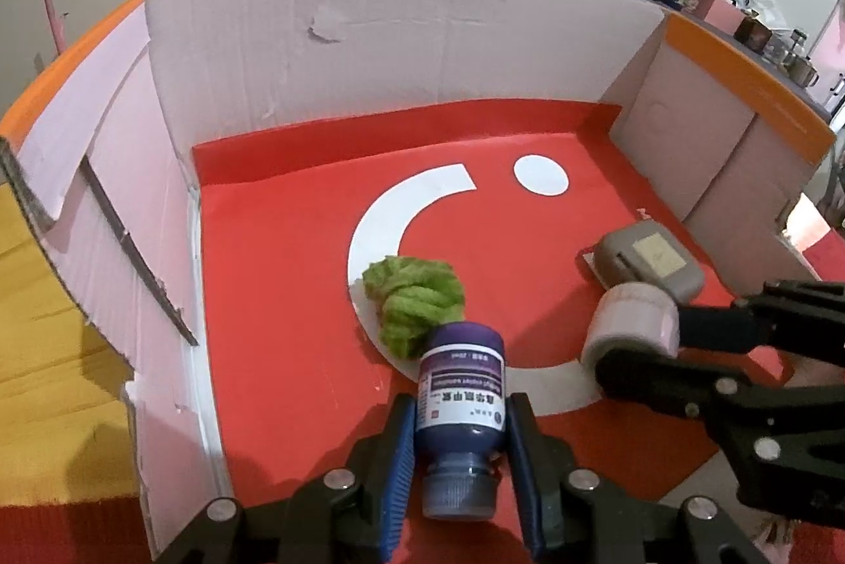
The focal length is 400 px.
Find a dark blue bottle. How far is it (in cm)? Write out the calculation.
Pixel: (461, 409)
Opposite edges: (417, 419), (504, 422)
Apparent span = √((504 − 417)² + (422 − 419)²) = 87 px
Actual span ≈ 2.4 cm
Depth = focal length × actual span / apparent span = 400 × 2.4 / 87 = 11.0 cm
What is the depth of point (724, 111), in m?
0.170
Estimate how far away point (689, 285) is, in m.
0.161
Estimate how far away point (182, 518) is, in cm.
7.1
